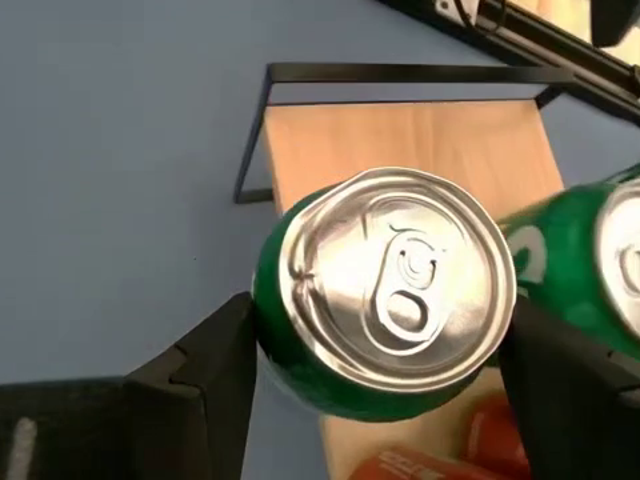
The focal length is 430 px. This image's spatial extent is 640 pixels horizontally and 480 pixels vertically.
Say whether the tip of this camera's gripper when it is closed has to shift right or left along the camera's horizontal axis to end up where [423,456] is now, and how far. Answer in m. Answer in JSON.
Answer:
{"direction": "right", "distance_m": 0.033}

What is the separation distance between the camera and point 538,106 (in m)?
0.305

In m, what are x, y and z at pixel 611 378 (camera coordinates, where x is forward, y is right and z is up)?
(0.064, 0.045, -0.021)

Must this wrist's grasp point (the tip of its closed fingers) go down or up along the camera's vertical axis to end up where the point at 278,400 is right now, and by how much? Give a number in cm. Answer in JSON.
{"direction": "down", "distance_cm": 10.9}

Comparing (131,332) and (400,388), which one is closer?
(400,388)

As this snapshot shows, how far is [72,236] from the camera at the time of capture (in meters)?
0.327

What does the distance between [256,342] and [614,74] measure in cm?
55.1

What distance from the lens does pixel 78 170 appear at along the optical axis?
1.117ft

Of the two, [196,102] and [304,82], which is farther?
[196,102]

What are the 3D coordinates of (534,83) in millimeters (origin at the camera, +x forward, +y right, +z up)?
(273, 139, 102)

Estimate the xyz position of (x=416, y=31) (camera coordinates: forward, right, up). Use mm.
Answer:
(494, 113, 242)

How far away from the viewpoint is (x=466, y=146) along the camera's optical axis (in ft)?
0.906

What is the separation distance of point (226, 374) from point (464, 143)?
0.804 ft

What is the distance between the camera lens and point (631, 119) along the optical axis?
51.9 cm

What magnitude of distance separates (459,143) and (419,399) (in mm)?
223

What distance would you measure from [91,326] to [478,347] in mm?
304

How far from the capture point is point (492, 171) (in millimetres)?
279

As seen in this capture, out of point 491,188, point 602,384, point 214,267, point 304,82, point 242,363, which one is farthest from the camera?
point 214,267

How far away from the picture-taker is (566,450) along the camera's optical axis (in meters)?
0.073

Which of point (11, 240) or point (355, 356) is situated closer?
point (355, 356)

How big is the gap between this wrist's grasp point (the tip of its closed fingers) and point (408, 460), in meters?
0.120

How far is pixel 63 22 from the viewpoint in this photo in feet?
1.201

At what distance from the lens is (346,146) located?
0.798 ft

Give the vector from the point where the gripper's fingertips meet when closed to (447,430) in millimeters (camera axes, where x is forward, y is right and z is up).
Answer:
(109, 50, -79)

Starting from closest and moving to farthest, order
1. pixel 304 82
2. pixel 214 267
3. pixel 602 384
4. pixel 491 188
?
pixel 602 384 < pixel 304 82 < pixel 491 188 < pixel 214 267

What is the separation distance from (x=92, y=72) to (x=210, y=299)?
21.2cm

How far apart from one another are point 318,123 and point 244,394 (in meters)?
0.181
